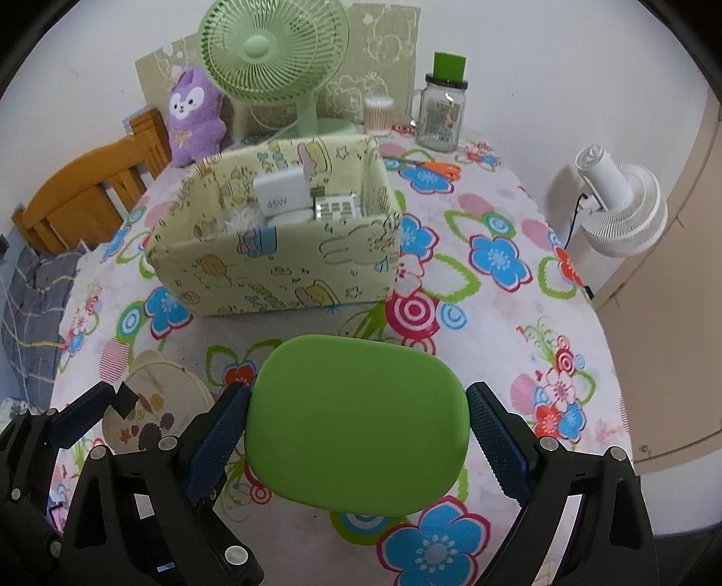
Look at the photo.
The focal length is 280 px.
Operator: Please tell me whether the spot at pixel [418, 294] or the spot at pixel [268, 398] is farther from the camera.
A. the spot at pixel [418, 294]
B. the spot at pixel [268, 398]
Robot: A.
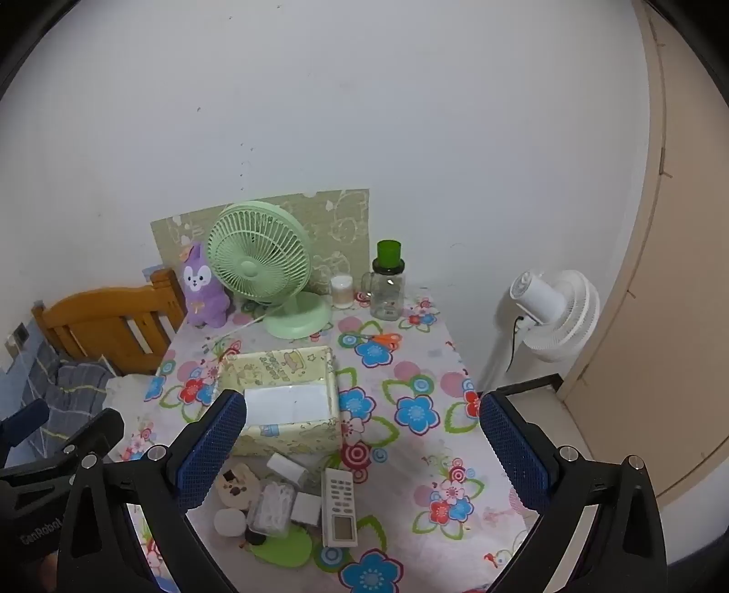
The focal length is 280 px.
Operator: Please tell me whether the spot at pixel [244, 92] or the spot at pixel [321, 482] is farther from the camera.
A. the spot at pixel [321, 482]
B. the spot at pixel [244, 92]
Robot: B.
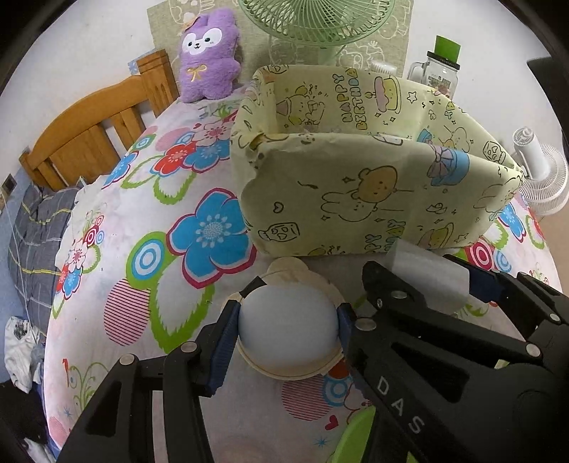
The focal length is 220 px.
Operator: Please tell me whether the spot at pixel [208, 151] or the spot at pixel [453, 204] is farther from the camera.
A. the spot at pixel [453, 204]
B. the spot at pixel [208, 151]
Robot: B.
